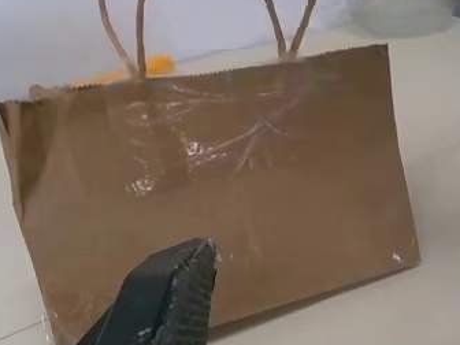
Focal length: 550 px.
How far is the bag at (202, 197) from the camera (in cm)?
27.6
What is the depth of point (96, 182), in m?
0.25
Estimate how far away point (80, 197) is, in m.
0.25
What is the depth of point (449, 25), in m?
0.76
